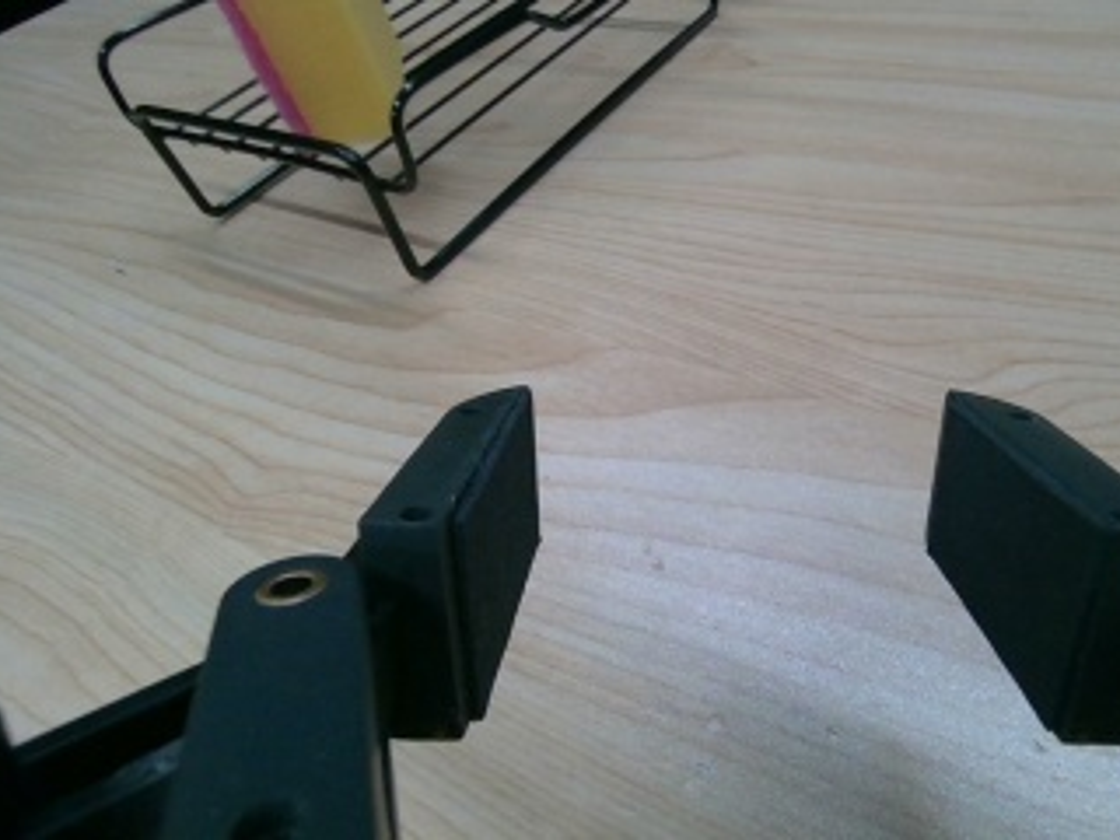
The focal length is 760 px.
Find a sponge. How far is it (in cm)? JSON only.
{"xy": [323, 47], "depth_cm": 20.2}
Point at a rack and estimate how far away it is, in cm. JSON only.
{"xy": [481, 43], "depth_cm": 34.6}
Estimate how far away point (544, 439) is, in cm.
18.4
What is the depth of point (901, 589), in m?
0.14
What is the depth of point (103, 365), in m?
0.23
